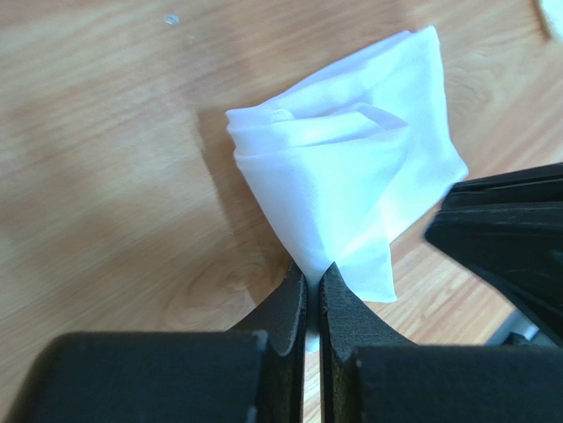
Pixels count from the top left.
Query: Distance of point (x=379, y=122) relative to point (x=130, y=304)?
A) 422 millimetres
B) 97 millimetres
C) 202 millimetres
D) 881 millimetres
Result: B
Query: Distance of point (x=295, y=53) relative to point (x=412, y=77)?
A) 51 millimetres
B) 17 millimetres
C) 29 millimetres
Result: A
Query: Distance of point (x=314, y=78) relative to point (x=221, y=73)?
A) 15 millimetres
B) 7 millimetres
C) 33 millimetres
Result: C
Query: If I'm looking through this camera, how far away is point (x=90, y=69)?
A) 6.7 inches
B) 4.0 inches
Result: B
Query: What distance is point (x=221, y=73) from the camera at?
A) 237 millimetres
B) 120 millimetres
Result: B
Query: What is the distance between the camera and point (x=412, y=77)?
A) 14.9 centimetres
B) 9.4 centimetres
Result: A
